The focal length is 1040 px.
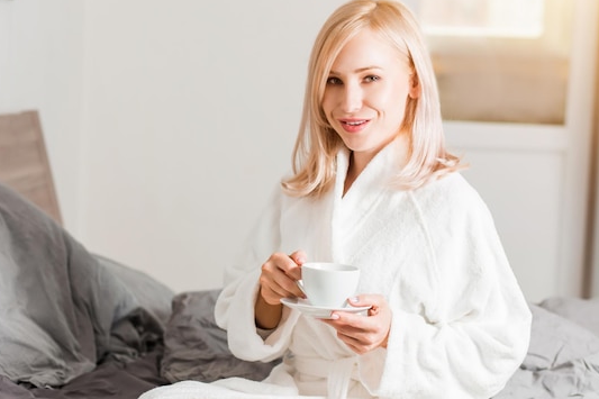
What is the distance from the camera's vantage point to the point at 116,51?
163 inches

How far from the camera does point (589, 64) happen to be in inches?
164

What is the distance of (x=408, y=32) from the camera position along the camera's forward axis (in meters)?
1.96

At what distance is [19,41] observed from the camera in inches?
132

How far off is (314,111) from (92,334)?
0.87m

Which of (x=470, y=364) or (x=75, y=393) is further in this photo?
(x=75, y=393)

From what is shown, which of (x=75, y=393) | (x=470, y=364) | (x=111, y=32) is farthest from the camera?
(x=111, y=32)

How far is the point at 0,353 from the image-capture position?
2.20m

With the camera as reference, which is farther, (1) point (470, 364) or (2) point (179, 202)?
(2) point (179, 202)

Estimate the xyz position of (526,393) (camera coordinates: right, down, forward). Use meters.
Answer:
(0.51, 0.43, 2.32)

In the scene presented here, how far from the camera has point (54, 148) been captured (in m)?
3.83

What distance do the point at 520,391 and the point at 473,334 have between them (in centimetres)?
61

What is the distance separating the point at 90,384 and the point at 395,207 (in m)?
0.84

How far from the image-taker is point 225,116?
416cm

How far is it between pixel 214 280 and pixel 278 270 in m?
2.50

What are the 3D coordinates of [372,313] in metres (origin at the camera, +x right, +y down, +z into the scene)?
(0.12, 0.18, 1.69)

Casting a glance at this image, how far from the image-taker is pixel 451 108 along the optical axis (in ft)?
14.0

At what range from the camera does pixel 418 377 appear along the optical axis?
173 cm

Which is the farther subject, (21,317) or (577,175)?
(577,175)

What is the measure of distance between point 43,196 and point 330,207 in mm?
1497

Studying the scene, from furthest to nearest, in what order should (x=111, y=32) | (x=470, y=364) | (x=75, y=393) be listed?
1. (x=111, y=32)
2. (x=75, y=393)
3. (x=470, y=364)

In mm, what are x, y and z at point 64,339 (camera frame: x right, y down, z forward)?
(-545, 326, 2405)

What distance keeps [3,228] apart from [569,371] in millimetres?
1368
